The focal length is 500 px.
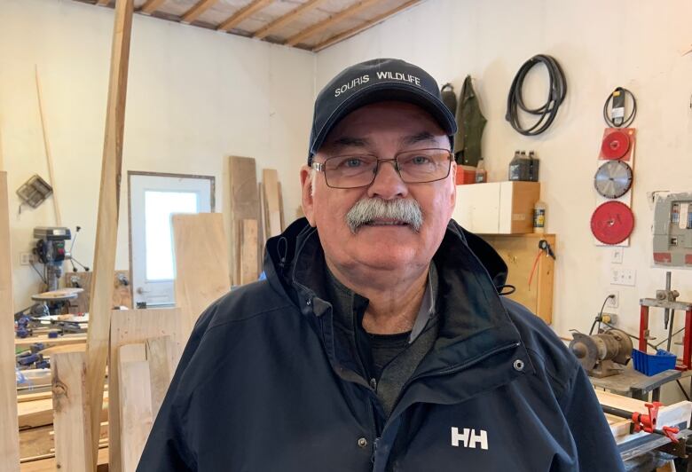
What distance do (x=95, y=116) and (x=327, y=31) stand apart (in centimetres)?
263

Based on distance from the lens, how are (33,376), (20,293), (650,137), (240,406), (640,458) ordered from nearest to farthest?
(240,406) < (640,458) < (33,376) < (650,137) < (20,293)

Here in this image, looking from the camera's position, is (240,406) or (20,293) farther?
(20,293)

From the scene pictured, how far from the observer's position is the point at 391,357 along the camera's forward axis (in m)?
1.05

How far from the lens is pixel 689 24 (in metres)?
2.94

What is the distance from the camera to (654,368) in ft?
8.79

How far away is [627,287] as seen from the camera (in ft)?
10.7

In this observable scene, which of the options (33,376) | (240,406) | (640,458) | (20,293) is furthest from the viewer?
(20,293)

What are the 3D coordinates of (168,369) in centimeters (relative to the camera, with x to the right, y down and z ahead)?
(-65, 49, 182)

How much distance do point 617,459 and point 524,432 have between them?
0.85 feet

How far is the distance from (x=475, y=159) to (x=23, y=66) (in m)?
4.09

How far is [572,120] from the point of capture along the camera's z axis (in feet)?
11.7

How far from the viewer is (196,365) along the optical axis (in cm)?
101

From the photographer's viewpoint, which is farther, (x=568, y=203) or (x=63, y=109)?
(x=63, y=109)

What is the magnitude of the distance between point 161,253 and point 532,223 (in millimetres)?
3655

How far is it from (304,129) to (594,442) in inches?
217

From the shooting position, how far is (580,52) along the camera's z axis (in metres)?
3.50

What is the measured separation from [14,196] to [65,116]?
0.86 m

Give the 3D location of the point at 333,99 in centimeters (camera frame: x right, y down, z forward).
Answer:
(-3, -28, 102)

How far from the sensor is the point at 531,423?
3.04 ft

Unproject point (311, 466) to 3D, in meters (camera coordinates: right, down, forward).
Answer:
(-0.06, 0.41, 0.89)

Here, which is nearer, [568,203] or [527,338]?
[527,338]

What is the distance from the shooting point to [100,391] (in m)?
1.78
